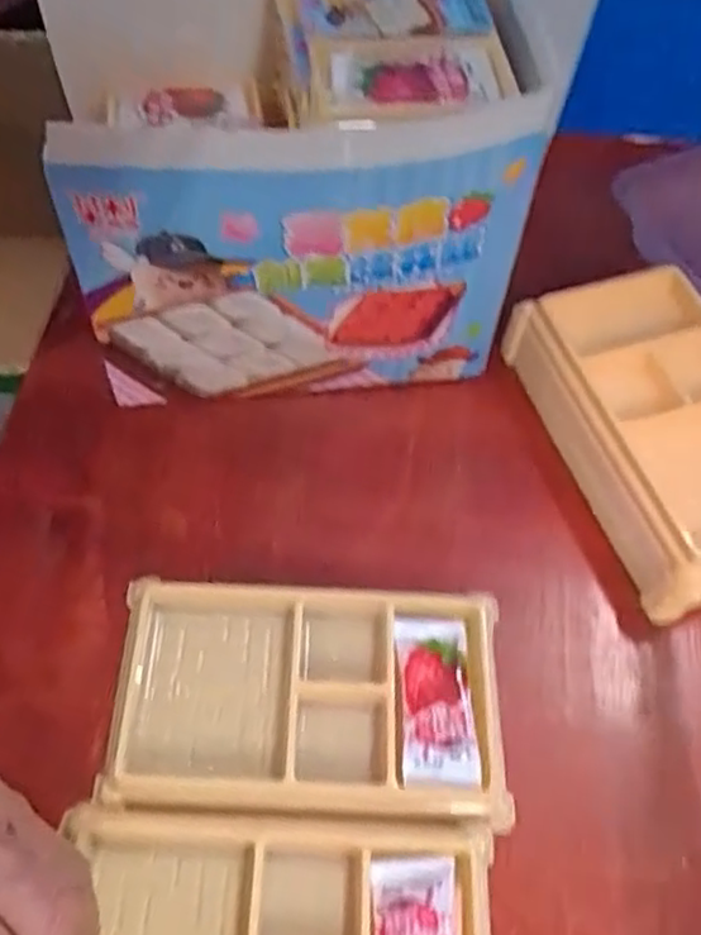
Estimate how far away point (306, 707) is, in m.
0.284
